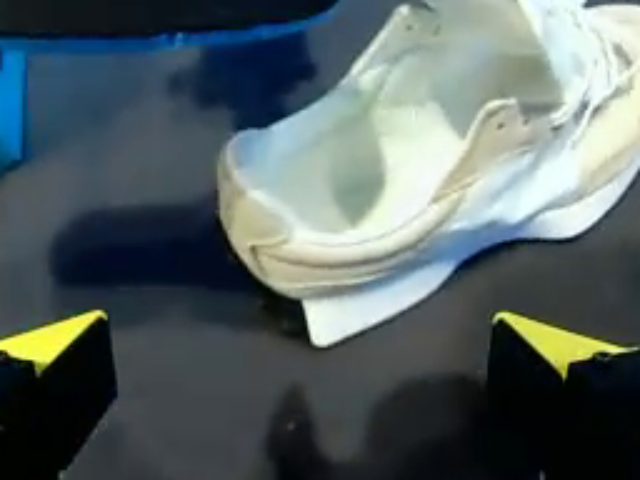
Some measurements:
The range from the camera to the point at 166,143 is 38.1 cm.
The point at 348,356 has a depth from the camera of 28.5 cm.
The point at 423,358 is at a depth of 27.5 cm.
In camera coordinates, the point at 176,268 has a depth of 33.2 cm.
